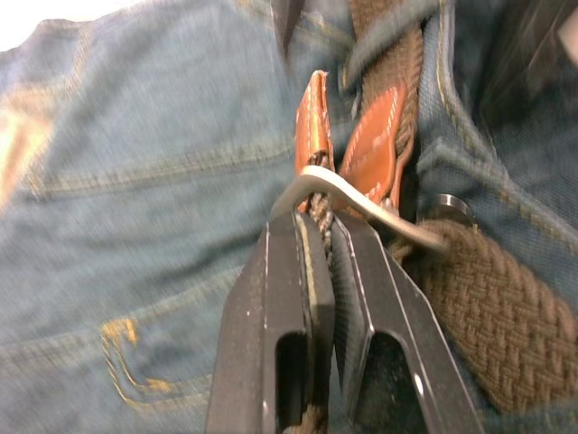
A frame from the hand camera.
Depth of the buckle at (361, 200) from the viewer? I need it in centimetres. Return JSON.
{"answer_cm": 8.5}

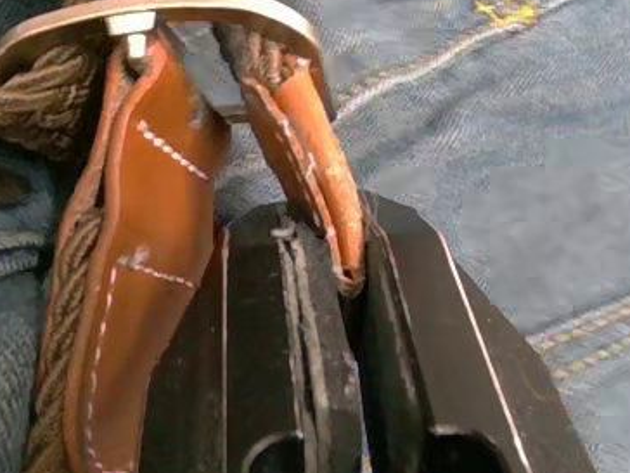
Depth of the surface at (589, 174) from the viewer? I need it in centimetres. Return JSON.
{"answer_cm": 16.0}

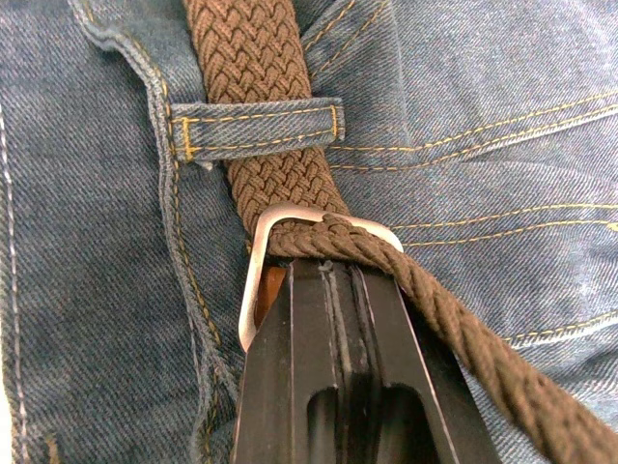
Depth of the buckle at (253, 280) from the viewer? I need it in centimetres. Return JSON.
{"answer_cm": 8.5}

